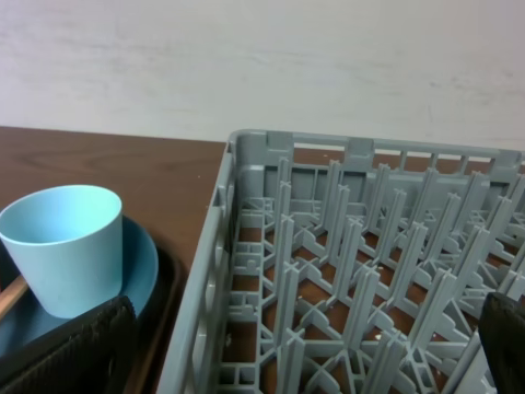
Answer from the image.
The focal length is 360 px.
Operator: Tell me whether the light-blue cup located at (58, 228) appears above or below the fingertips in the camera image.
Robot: above
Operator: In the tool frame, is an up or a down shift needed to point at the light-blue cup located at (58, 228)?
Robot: down
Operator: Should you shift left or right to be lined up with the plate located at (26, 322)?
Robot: left
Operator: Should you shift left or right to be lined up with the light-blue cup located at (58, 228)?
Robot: left
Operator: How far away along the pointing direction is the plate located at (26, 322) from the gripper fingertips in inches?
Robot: about 5.0in
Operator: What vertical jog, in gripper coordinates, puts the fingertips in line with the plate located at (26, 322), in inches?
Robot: 4.9in down
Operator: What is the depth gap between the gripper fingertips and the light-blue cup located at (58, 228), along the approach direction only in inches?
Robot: about 6.6in
